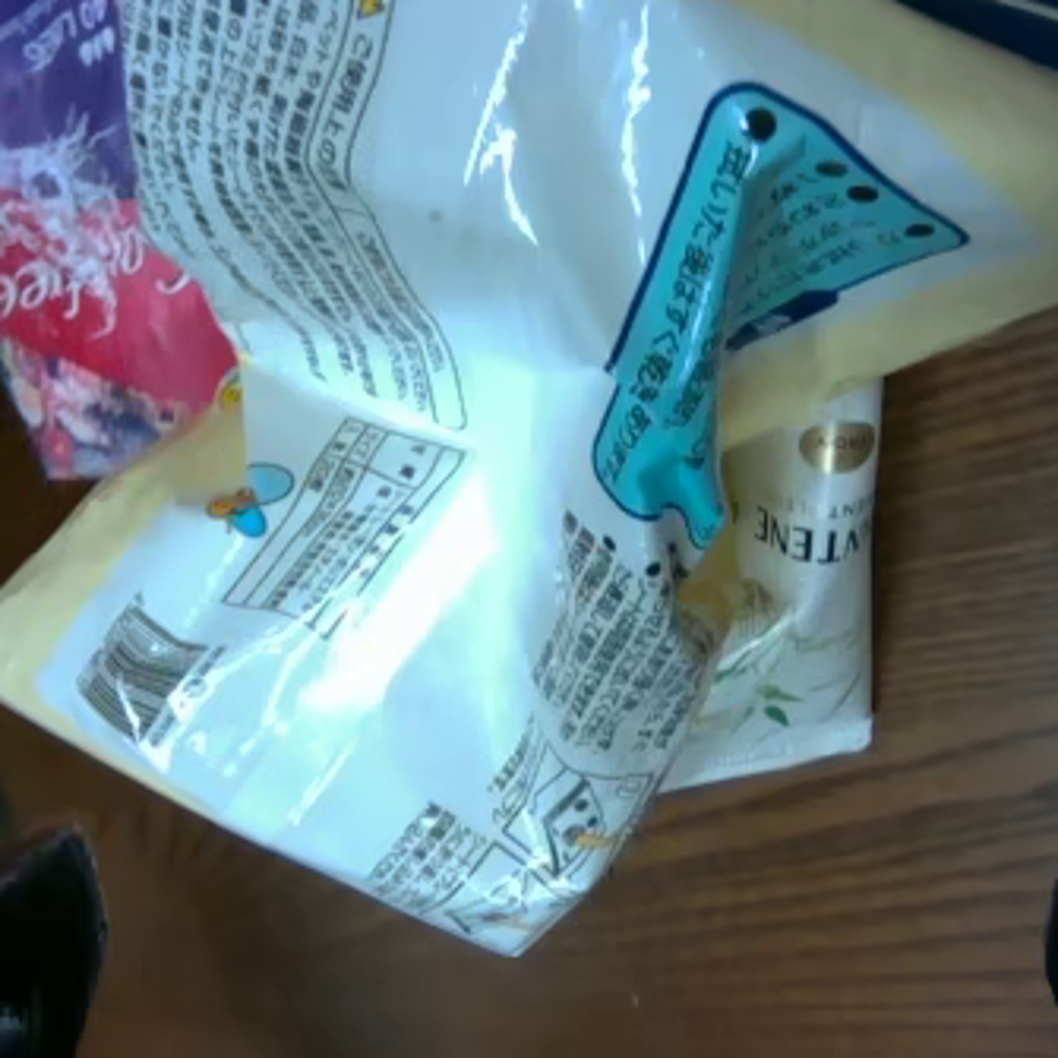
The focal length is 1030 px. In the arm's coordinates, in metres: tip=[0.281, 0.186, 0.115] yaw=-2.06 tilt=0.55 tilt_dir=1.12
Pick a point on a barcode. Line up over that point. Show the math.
Barcode: pixel (140, 667)
Spot straight below the gripper: (853, 536)
Error right in the picture ≈ -0.098 m
Error up in the picture ≈ -0.025 m
Picture right, in the arm's axes = (cos(yaw), sin(yaw)) = (cos(-2.06), sin(-2.06)) = (-0.470, -0.883)
Picture up, in the arm's axes = (-sin(yaw), cos(yaw)) = (0.883, -0.470)
Move = error right * picture right + error up * picture up = -0.098 * (-0.470, -0.883) + (-0.025) * (0.883, -0.470) = (0.024, 0.098) m
New position = tip + move = (0.281, 0.186) + (0.024, 0.098) = (0.305, 0.284) m
Distance to move = sqrt(0.024^2 + 0.098^2) = 0.101 m
Lined up already (within 0.02 m)? 0.101 >= 0.02, so no
